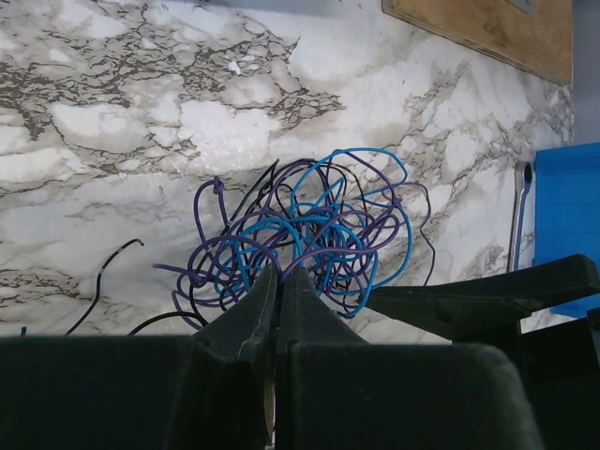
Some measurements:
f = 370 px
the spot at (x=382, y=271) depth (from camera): 308 millimeters.
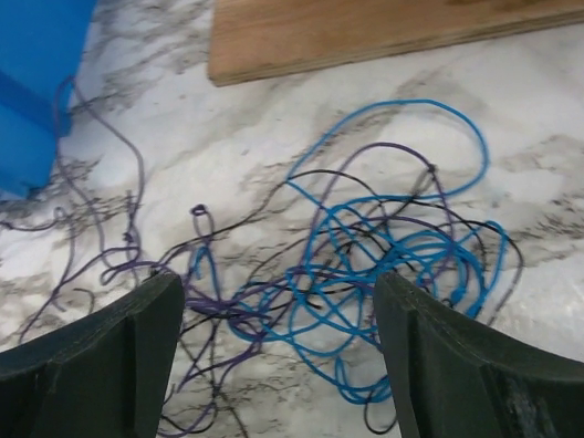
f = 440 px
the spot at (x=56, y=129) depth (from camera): 324 millimeters.
